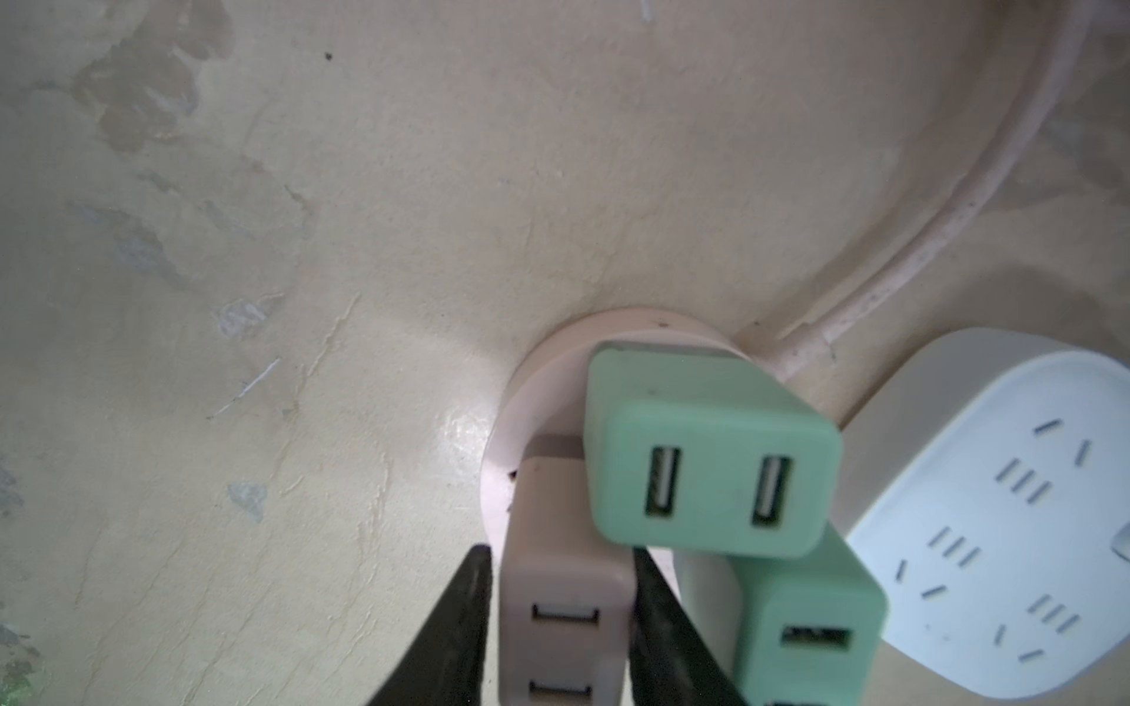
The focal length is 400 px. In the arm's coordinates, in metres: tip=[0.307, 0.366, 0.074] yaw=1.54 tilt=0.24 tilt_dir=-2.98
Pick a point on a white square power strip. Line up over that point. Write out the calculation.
White square power strip: pixel (983, 506)
Where the gripper would land: (554, 575)
Gap right in the picture ≈ 0.122 m
Gap up in the picture ≈ 0.003 m
Picture right, in the arm's axes = (cos(yaw), sin(yaw)) = (cos(1.54), sin(1.54)) = (0.031, 1.000)
Picture up, in the arm's axes = (-sin(yaw), cos(yaw)) = (-1.000, 0.031)
Move = gap right × picture right + gap up × picture up = 0.122 × (0.031, 1.000) + 0.003 × (-1.000, 0.031) = (0.001, 0.122) m
Target = tip + move = (0.307, 0.366) + (0.001, 0.122) = (0.308, 0.488) m
Length of the move = √(0.001² + 0.122²) = 0.122 m
Lined up before the move (within 0.02 m)? 0.122 ≥ 0.02, so no
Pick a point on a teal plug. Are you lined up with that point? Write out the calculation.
Teal plug: pixel (786, 621)
Where the gripper would land: (554, 575)
Gap right in the picture ≈ 0.044 m
Gap up in the picture ≈ 0.008 m (measured in the arm's xy plane; from this camera angle, the point appears below the landing spot)
Picture right, in the arm's axes = (cos(yaw), sin(yaw)) = (cos(1.54), sin(1.54)) = (0.031, 1.000)
Picture up, in the arm's axes = (-sin(yaw), cos(yaw)) = (-1.000, 0.031)
Move = gap right × picture right + gap up × picture up = 0.044 × (0.031, 1.000) + 0.008 × (-1.000, 0.031) = (-0.007, 0.044) m
Target = tip + move = (0.307, 0.366) + (-0.007, 0.044) = (0.300, 0.410) m
Length of the move = √((-0.007)² + 0.044²) = 0.045 m
Lined up (within 0.02 m)? 0.045 ≥ 0.02, so no
